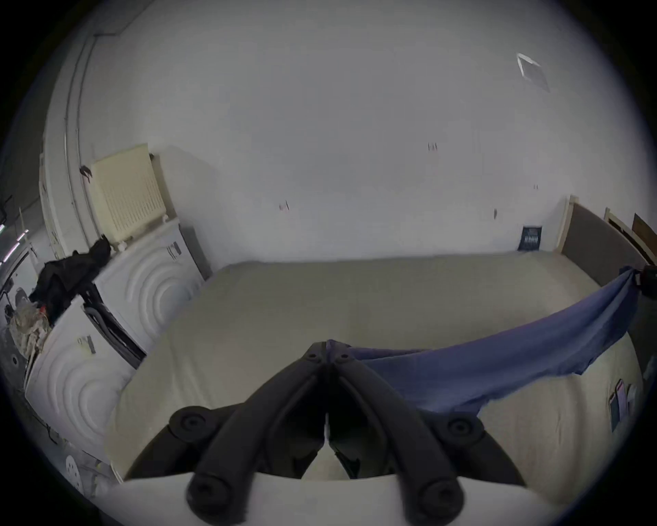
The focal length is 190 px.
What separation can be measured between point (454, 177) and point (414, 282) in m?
0.46

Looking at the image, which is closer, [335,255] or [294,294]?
[294,294]

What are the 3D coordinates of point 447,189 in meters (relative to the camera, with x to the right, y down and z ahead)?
(0.482, -0.303, 0.657)

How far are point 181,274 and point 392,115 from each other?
1.20 metres

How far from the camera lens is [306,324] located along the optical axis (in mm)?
561

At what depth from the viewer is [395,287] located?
650 millimetres

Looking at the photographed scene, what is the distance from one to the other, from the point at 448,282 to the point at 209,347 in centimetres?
84.2

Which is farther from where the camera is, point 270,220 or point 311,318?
point 270,220

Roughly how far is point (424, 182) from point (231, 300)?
900 millimetres

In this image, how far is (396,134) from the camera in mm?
587

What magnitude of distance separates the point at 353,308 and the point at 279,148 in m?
0.67

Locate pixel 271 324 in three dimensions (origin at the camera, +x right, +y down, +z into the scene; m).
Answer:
(-0.183, 0.191, 0.578)

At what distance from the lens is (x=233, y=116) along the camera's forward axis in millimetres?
607

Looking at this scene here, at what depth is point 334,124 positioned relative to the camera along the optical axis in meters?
0.60

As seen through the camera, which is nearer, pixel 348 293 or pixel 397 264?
pixel 348 293

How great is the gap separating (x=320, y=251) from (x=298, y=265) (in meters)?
0.12

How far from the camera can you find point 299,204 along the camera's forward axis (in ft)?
2.63

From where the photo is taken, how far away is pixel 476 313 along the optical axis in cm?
46.7

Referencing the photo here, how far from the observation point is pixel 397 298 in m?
0.60

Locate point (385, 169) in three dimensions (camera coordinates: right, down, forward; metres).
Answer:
(0.216, -0.360, 0.669)

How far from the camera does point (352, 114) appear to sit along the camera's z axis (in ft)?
1.88
